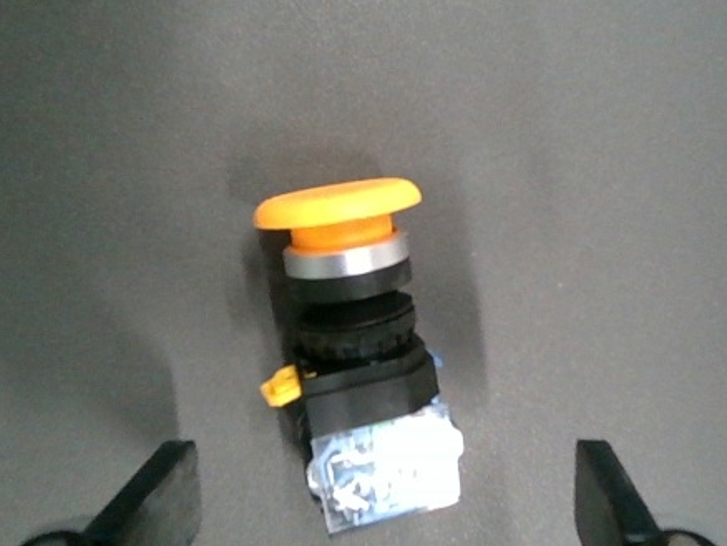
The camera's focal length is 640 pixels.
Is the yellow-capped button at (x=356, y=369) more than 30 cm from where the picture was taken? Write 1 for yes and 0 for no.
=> 0
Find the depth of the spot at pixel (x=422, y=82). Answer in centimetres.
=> 16.8 cm
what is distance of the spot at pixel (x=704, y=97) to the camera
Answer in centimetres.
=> 18.3 cm
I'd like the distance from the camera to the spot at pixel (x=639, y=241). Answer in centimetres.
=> 18.5 cm
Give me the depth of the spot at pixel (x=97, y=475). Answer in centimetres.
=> 16.7 cm
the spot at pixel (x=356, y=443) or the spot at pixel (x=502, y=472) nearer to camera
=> the spot at pixel (x=356, y=443)
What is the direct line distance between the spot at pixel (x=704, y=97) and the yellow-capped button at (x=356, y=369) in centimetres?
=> 13.4 cm
